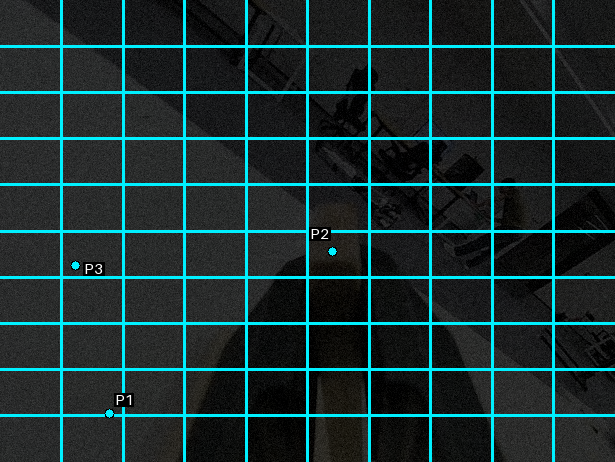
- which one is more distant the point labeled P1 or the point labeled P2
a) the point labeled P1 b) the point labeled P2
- a
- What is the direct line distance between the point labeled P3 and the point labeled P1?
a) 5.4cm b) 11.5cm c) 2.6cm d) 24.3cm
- b
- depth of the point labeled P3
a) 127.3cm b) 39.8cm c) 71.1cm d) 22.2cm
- d
